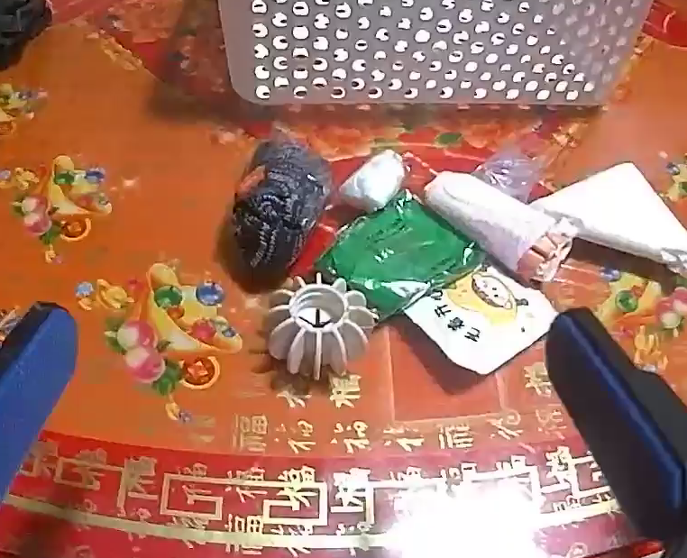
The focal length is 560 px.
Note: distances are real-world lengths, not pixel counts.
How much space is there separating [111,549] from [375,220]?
222 millimetres

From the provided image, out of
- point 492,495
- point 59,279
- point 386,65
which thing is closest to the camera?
point 492,495

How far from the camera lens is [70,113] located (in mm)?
376

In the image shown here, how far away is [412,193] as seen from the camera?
1.113 ft

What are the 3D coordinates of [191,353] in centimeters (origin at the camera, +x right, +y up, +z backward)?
(-7.5, -4.0, -27.2)

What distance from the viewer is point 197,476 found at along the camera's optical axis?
0.773 ft

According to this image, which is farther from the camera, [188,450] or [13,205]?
[13,205]

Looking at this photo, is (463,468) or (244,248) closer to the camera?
(463,468)

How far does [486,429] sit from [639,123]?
290 mm

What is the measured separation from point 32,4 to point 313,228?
1.252ft

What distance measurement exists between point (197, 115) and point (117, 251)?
0.129 m

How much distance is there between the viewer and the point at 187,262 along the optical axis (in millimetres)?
305

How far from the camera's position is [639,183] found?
1.069ft

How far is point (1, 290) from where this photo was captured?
0.921ft

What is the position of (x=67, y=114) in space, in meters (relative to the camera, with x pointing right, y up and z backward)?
(-0.213, 0.118, -0.376)

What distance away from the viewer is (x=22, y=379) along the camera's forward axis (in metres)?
0.088

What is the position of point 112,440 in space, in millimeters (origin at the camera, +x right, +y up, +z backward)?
(-106, -81, -240)

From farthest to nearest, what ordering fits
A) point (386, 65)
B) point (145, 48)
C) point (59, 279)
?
1. point (145, 48)
2. point (386, 65)
3. point (59, 279)

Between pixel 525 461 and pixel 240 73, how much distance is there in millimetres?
297

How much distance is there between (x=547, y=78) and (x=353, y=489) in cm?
30.9

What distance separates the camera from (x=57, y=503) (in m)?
0.218

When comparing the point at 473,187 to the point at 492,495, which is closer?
the point at 492,495

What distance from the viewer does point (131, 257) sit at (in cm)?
30.4
